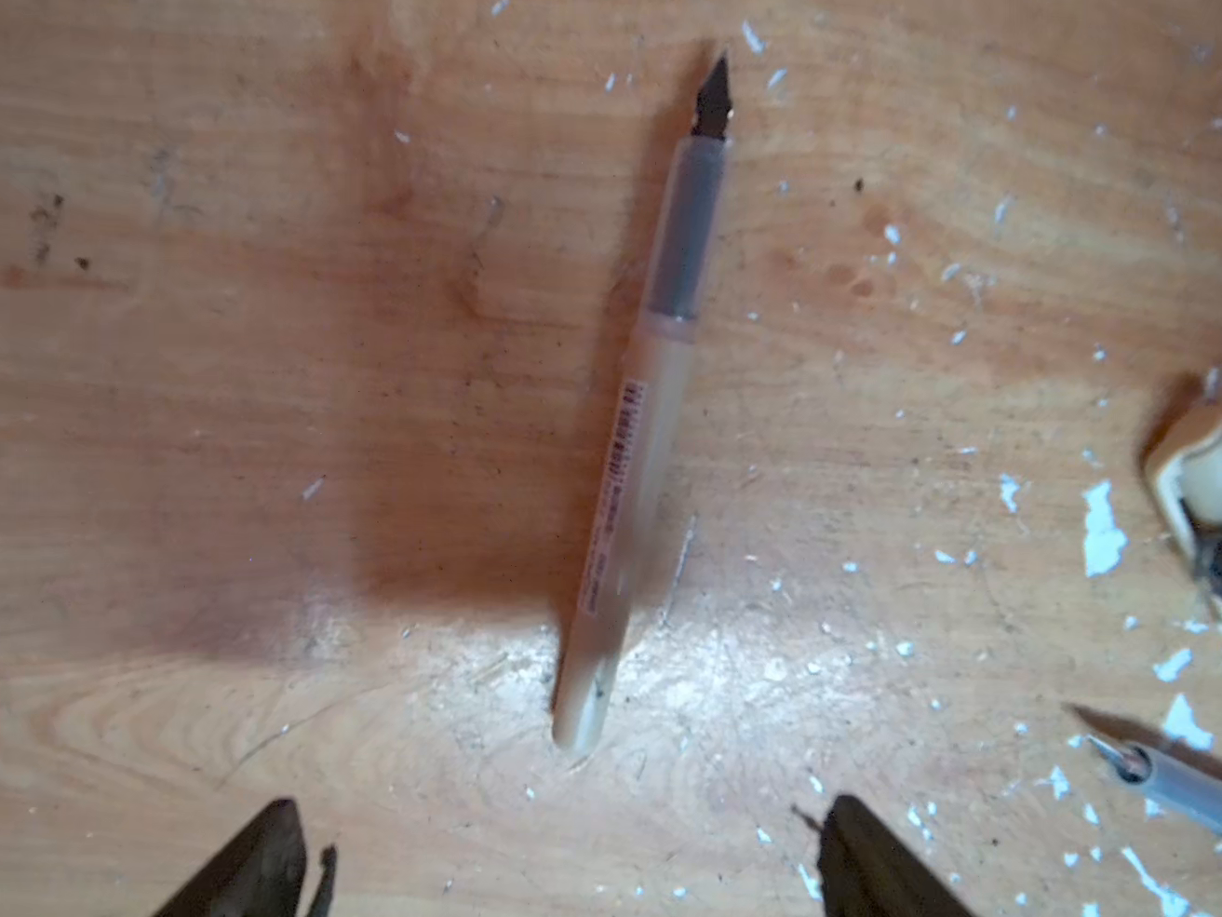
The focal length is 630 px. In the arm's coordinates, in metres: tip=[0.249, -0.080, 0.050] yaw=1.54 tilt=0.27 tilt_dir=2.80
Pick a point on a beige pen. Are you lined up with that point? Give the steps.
Beige pen: at (661, 348)
Where the gripper would land: (538, 686)
Gap right in the picture ≈ 0.021 m
Gap up in the picture ≈ 0.067 m
Picture right, in the arm's axes = (cos(yaw), sin(yaw)) = (cos(1.54), sin(1.54)) = (0.031, 1.000)
Picture up, in the arm's axes = (-sin(yaw), cos(yaw)) = (-1.000, 0.031)
Move = gap right × picture right + gap up × picture up = 0.021 × (0.031, 1.000) + 0.067 × (-1.000, 0.031) = (-0.066, 0.023) m
Goal = tip + move = (0.249, -0.080) + (-0.066, 0.023) = (0.183, -0.057) m
Distance to move = √((-0.066)² + 0.023²) = 0.070 m
Lined up (within 0.02 m)? 0.070 ≥ 0.02, so no
